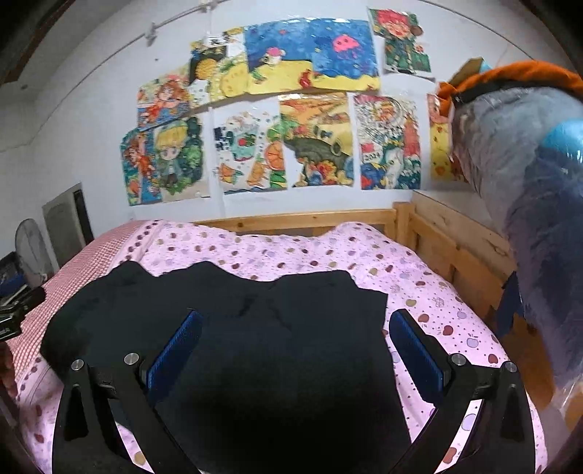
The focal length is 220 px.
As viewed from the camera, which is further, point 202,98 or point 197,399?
point 202,98

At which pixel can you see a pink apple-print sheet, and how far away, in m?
[437, 313], 0.275 m

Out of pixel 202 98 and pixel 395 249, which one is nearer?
pixel 395 249

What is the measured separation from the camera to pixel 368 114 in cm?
68.2

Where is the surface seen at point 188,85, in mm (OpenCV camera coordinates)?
(-425, -652, 663)

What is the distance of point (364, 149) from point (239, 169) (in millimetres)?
472

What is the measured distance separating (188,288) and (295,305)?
0.144 m

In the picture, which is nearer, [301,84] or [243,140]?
[301,84]

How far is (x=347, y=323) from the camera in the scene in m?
0.224

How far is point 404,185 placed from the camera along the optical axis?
2.529 feet

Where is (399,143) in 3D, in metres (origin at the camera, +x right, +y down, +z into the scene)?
(0.400, -0.388, 0.710)

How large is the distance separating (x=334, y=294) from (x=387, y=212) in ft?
1.942

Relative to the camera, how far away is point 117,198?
0.901 metres

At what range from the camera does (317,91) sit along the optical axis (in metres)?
0.665

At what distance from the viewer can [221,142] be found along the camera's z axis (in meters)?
0.767

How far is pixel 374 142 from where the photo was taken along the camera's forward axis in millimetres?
722

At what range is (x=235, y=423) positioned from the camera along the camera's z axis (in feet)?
0.414
